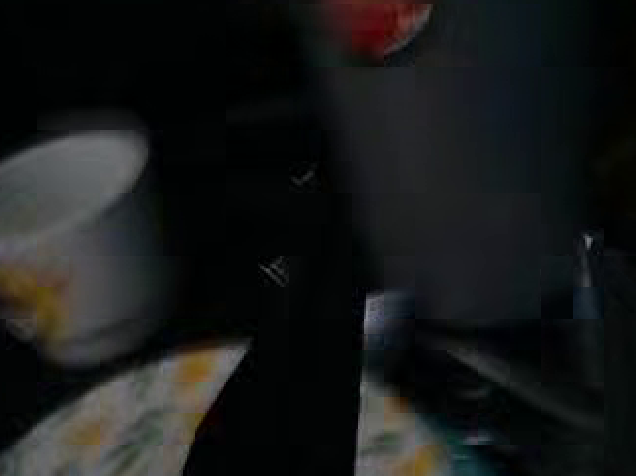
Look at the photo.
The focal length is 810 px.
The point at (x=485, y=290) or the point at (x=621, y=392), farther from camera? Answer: The point at (x=485, y=290).
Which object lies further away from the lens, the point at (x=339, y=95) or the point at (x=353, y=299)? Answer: The point at (x=339, y=95).
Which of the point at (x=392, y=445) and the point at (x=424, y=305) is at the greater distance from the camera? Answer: The point at (x=424, y=305).
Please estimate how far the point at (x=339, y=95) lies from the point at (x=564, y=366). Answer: 15.1 centimeters.
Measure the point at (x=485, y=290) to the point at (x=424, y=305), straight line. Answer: 2.9 centimeters.
